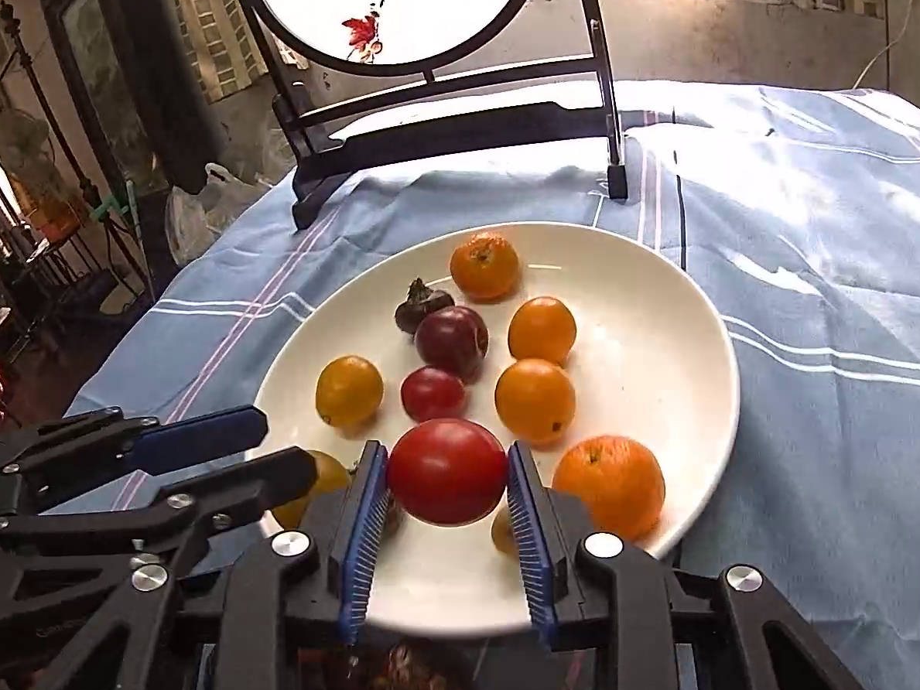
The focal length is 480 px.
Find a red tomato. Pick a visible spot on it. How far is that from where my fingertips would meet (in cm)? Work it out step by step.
Where the fingertips would meet: pixel (452, 466), depth ~ 12.9 cm
Red tomato: pixel (447, 470), depth ~ 11.7 cm
Forward = object depth - fingertip depth = 11.7 - 12.9 = -1.2 cm
Right of the fingertips ~ -0.1 cm
Down from the fingertips ~ -0.2 cm
Distance = sqrt(forward**2 + right**2 + down**2) = sqrt((-1.2)**2 + (-0.1)**2 + (-0.2)**2) = 1.2 cm
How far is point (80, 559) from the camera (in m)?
0.081
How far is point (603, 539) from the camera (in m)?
0.079
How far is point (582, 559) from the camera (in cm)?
7.6
